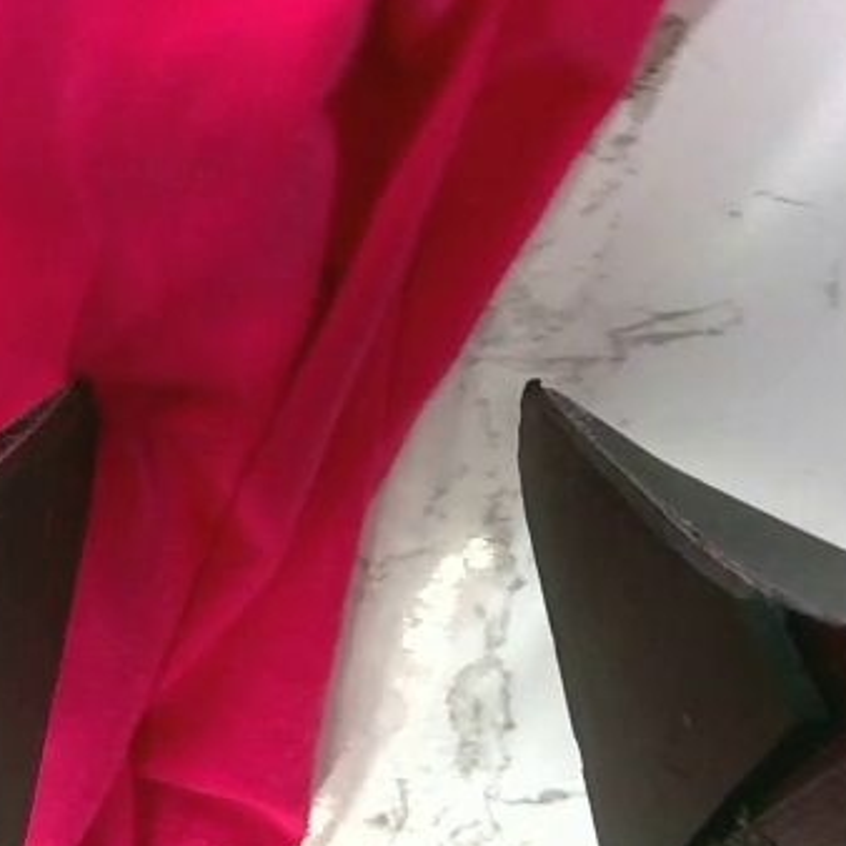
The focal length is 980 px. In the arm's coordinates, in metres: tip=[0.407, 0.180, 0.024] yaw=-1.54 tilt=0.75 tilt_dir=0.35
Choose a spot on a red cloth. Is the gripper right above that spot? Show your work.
Red cloth: pixel (153, 38)
Spot straight below the gripper: (305, 416)
Error right in the picture ≈ -0.012 m
Error up in the picture ≈ 0.054 m
Picture right, in the arm's axes = (cos(yaw), sin(yaw)) = (cos(-1.54), sin(-1.54)) = (0.031, -1.000)
Picture up, in the arm's axes = (-sin(yaw), cos(yaw)) = (1.000, 0.031)
Move = error right × picture right + error up × picture up = -0.012 × (0.031, -1.000) + 0.054 × (1.000, 0.031) = (0.054, 0.014) m
Target = tip + move = (0.407, 0.180) + (0.054, 0.014) = (0.461, 0.194) m
Distance to move = √(0.054² + 0.014²) = 0.056 m
Lined up (within 0.02 m)? 0.056 ≥ 0.02, so no
